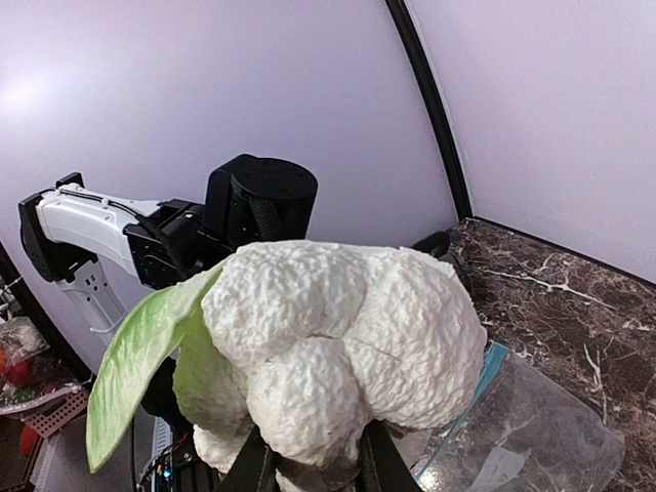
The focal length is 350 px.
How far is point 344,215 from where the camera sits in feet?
2.527

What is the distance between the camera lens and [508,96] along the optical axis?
0.550m

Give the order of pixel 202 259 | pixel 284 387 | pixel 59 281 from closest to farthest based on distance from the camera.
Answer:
pixel 284 387
pixel 202 259
pixel 59 281

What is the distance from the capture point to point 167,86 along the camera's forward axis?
1.874 ft

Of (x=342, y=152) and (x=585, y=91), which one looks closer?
(x=585, y=91)

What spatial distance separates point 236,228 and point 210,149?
46.8 cm

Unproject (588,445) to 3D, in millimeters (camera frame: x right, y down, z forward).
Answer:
(302, 221, 267)

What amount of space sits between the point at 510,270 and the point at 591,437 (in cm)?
35.5

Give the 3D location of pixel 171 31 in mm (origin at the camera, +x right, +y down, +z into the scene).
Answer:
(-278, -409, 541)

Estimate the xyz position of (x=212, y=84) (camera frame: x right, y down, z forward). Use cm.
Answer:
(-20.1, -30.8, 60.0)

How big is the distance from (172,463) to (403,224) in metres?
0.703

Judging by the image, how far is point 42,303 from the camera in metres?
0.596

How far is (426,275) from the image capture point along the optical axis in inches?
3.39

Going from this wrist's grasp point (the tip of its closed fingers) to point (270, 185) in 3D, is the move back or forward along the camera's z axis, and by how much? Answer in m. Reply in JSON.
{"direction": "forward", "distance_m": 0.124}

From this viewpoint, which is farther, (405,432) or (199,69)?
(199,69)

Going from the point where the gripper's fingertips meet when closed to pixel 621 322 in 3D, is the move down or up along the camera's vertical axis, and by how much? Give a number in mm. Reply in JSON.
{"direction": "down", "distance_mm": 56}

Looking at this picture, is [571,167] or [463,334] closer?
[463,334]

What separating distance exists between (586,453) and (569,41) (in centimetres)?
55.0

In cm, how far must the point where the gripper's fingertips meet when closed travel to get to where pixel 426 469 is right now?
34.6

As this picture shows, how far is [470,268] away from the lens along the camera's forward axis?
0.638m

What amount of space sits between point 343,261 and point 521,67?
613 mm

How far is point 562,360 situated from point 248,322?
0.475 metres

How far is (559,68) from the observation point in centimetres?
41.3

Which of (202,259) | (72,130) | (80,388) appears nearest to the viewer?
(202,259)

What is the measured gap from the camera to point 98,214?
0.956 ft

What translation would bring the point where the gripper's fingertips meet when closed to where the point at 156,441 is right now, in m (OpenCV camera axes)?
(-0.297, 0.304, 0.436)

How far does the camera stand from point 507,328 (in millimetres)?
471
